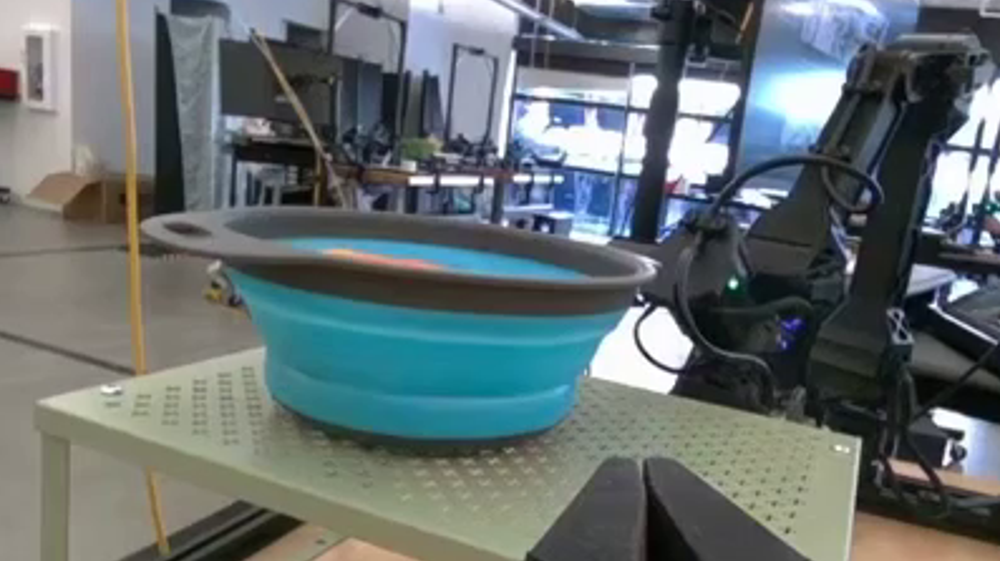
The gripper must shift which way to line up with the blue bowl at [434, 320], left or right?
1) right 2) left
2) left
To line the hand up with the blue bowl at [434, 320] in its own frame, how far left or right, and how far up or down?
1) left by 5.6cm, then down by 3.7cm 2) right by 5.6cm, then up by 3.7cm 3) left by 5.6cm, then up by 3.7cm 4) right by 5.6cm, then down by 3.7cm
1) left by 5.6cm, then down by 3.7cm
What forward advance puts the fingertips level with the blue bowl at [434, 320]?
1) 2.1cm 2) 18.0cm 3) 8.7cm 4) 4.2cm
2) 18.0cm
